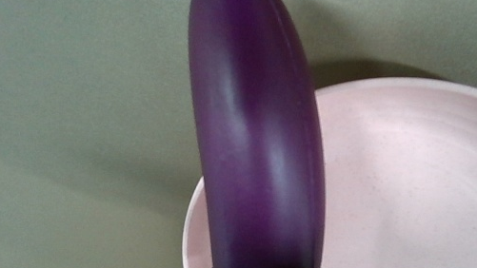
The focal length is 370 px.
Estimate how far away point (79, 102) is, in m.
0.193
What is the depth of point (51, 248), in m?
0.237
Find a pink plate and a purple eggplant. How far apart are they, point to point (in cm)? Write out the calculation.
Pink plate: pixel (460, 213), depth ≈ 16.8 cm
Purple eggplant: pixel (259, 136), depth ≈ 9.5 cm
Offset across the image ≈ 9.1 cm
Depth offset = 16.8 − 9.5 = 7.3 cm
Total distance = √(offset across the image² + depth offset²) = √(9.1² + 7.3²) = 11.7 cm
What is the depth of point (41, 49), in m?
0.186
